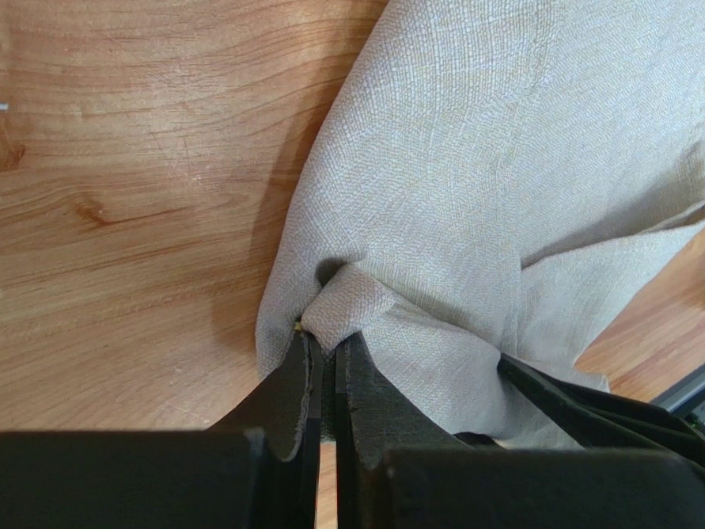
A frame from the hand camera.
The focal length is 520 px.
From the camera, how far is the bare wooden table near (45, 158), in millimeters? 101 millimeters.
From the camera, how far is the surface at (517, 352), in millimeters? 242 millimeters.
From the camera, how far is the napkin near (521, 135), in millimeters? 186 millimeters.
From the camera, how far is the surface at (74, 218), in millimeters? 109 millimeters.
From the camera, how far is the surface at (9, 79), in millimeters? 92 millimeters.
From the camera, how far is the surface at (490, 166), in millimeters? 184 millimeters.
